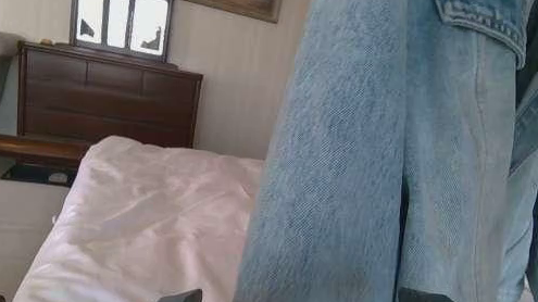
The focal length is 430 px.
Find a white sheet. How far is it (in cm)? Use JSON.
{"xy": [152, 223], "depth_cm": 93.4}
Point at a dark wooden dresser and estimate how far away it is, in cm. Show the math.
Position in the image: (79, 95)
Opposite edges: (20, 88), (196, 103)
Apparent size = sqrt((196 - 20)^2 + (103 - 88)^2) = 177 px
Real size ≈ 114.1 cm
Depth = focal length * real size / apparent size = 430 * 114.1 / 177 = 277.2 cm
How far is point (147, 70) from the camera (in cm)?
294.9
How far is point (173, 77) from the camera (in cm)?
301.1
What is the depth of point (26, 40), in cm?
278.1
